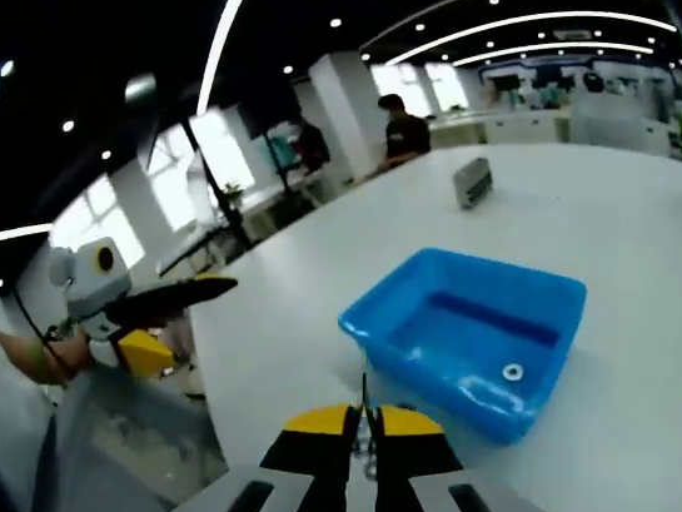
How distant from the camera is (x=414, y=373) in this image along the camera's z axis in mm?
159

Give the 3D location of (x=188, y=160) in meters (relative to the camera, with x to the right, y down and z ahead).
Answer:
(-2.370, -1.499, 3.452)

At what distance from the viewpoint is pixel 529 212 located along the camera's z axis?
1.137ft

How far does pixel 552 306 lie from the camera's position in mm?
155

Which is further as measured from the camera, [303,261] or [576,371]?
[303,261]

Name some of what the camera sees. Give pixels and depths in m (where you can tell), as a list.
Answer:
- single washer (512, 372): 0.155 m
- blue container (408, 354)

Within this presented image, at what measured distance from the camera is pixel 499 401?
0.14 metres

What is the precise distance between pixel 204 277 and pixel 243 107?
6.692 ft

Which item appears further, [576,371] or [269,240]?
[269,240]

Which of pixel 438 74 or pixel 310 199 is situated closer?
pixel 310 199

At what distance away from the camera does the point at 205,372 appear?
0.32 m

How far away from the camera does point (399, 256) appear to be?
1.266 ft

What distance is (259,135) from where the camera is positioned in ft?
6.09

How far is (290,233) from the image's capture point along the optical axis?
737mm

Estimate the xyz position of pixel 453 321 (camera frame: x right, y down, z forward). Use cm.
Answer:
(10.6, 6.1, 23.0)

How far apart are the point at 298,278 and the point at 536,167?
2.052ft

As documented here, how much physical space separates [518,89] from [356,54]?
2953 millimetres

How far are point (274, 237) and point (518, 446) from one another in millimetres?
756
